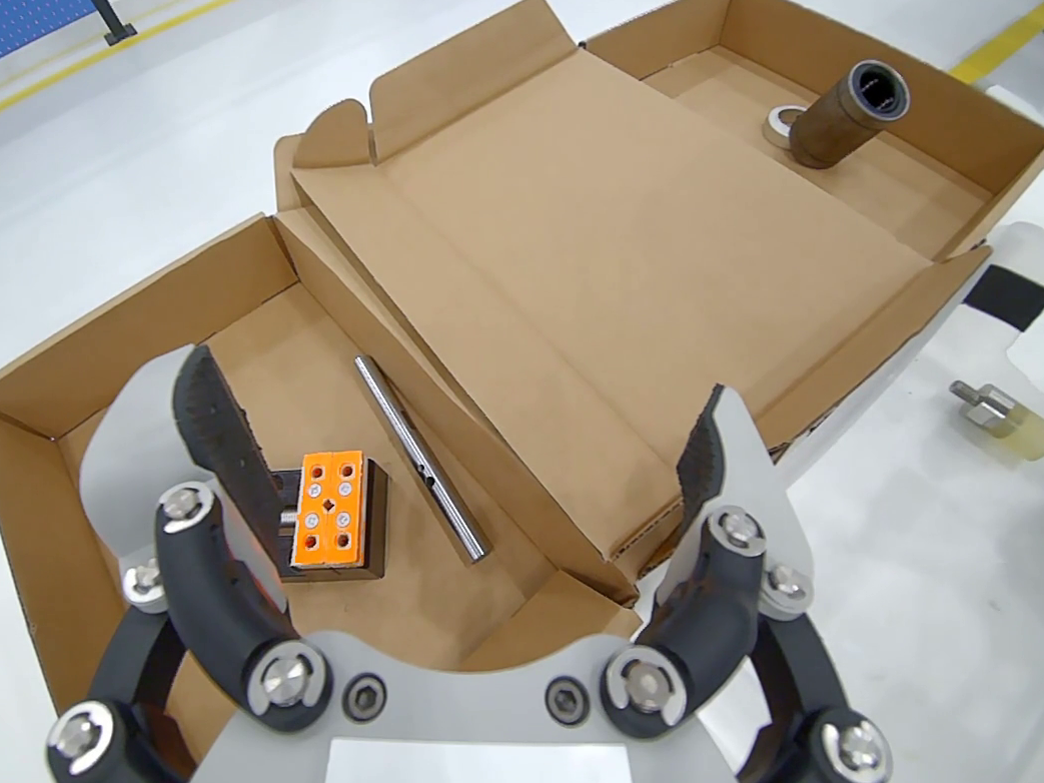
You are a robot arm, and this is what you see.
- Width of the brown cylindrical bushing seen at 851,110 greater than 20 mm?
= yes
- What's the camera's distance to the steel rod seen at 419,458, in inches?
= 11.3
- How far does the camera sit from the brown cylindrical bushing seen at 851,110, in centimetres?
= 33.8
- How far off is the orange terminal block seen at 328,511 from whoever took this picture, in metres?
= 0.237
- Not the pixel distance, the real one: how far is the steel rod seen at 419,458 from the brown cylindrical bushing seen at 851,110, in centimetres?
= 40.1
